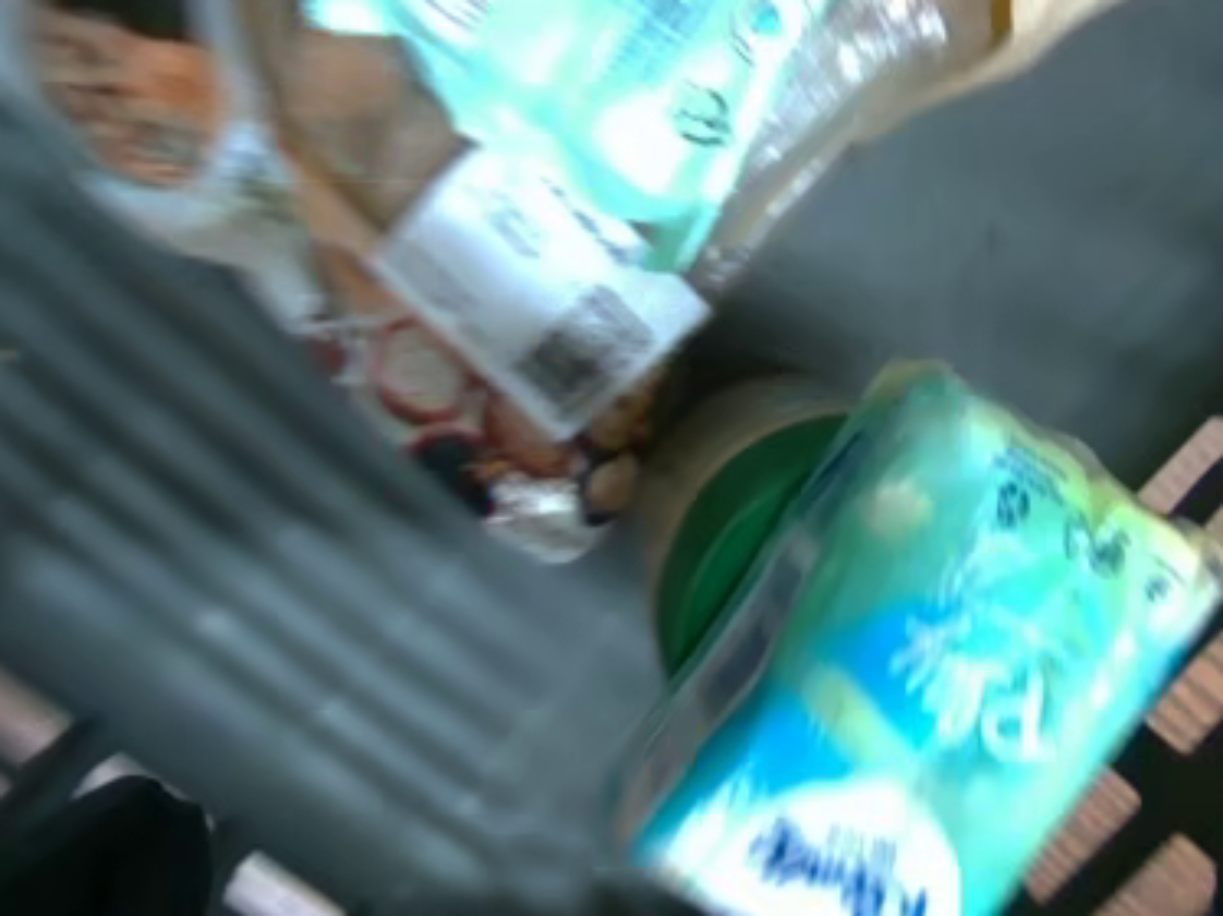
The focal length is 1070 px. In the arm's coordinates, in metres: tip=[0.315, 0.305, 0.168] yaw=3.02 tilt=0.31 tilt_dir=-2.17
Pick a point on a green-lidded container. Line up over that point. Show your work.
Green-lidded container: pixel (743, 449)
Spot straight below the gripper: (607, 514)
Error right in the image ≈ 0.021 m
Error up in the image ≈ 0.021 m
Image right, in the arm's axes = (cos(yaw), sin(yaw)) = (cos(3.02), sin(3.02)) = (-0.993, 0.121)
Image up, in the arm's axes = (-sin(yaw), cos(yaw)) = (-0.121, -0.993)
Move = error right × image right + error up × image up = 0.021 × (-0.993, 0.121) + 0.021 × (-0.121, -0.993) = (-0.023, -0.018) m
Goal = tip + move = (0.315, 0.305) + (-0.023, -0.018) = (0.292, 0.287) m
Distance to move = √((-0.023)² + (-0.018)²) = 0.029 m
Lined up already (within 0.02 m)? 0.029 ≥ 0.02, so no
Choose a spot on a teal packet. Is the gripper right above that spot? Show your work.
Teal packet: pixel (953, 629)
Spot straight below the gripper: (607, 514)
Error right in the image ≈ 0.039 m
Error up in the image ≈ 0.006 m (measured in the arm's xy plane; from this camera angle, the point appears below the landing spot)
Image right, in the arm's axes = (cos(yaw), sin(yaw)) = (cos(3.02), sin(3.02)) = (-0.993, 0.121)
Image up, in the arm's axes = (-sin(yaw), cos(yaw)) = (-0.121, -0.993)
Move = error right × image right + error up × image up = 0.039 × (-0.993, 0.121) + 0.006 × (-0.121, -0.993) = (-0.039, -0.001) m
Goal = tip + move = (0.315, 0.305) + (-0.039, -0.001) = (0.276, 0.304) m
Distance to move = √((-0.039)² + (-0.001)²) = 0.039 m
Lined up (within 0.02 m)? 0.039 ≥ 0.02, so no
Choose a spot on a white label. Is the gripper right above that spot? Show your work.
White label: pixel (511, 263)
Spot straight below the gripper: (607, 514)
Error right in the image ≈ -0.017 m
Error up in the image ≈ 0.050 m
Image right, in the arm's axes = (cos(yaw), sin(yaw)) = (cos(3.02), sin(3.02)) = (-0.993, 0.121)
Image up, in the arm's axes = (-sin(yaw), cos(yaw)) = (-0.121, -0.993)
Move = error right × image right + error up × image up = -0.017 × (-0.993, 0.121) + 0.050 × (-0.121, -0.993) = (0.011, -0.052) m
Goal = tip + move = (0.315, 0.305) + (0.011, -0.052) = (0.326, 0.253) m
Distance to move = √(0.011² + (-0.052)²) = 0.053 m
Lined up (within 0.02 m)? 0.053 ≥ 0.02, so no
